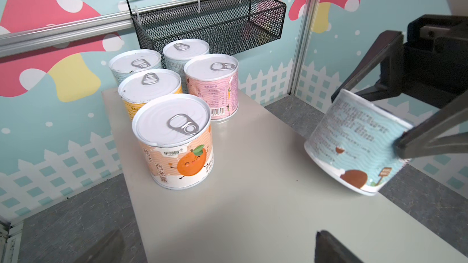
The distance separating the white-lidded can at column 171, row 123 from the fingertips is 11.5 cm.
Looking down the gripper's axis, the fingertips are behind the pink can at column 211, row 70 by 20.2 cm.
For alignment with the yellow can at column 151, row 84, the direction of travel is left.
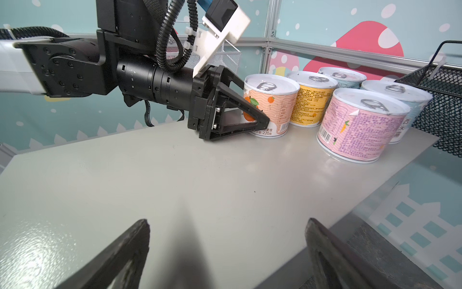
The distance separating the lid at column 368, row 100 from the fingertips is 21.7 cm.
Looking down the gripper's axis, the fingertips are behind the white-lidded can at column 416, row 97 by 14.0 cm.
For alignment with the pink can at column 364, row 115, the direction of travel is right.
